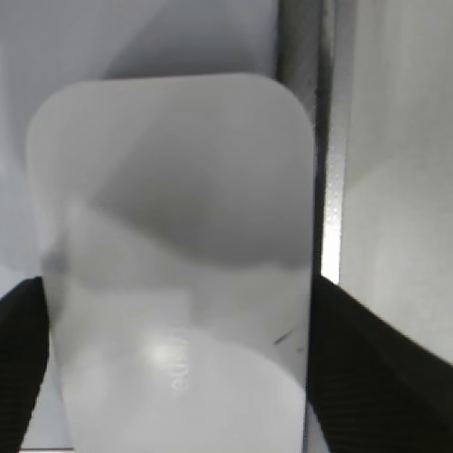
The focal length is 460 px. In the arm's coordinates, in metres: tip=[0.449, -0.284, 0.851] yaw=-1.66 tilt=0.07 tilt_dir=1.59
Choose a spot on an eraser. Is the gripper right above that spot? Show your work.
Eraser: at (173, 256)
Going straight down, the gripper lands at: (170, 306)
Offset right in the picture ≈ 0.001 m
Offset up in the picture ≈ 0.019 m
Picture right, in the arm's axes = (cos(yaw), sin(yaw)) = (cos(-1.66), sin(-1.66)) = (-0.089, -0.996)
Picture up, in the arm's axes = (-sin(yaw), cos(yaw)) = (0.996, -0.089)
Move = offset right * picture right + offset up * picture up = 0.001 * (-0.089, -0.996) + 0.019 * (0.996, -0.089) = (0.019, -0.003) m
New position = tip + move = (0.449, -0.284) + (0.019, -0.003) = (0.468, -0.287) m
Distance to move = sqrt(0.019^2 + (-0.003)^2) = 0.019 m
Lined up (within 0.02 m)? 0.019 < 0.02, so yes
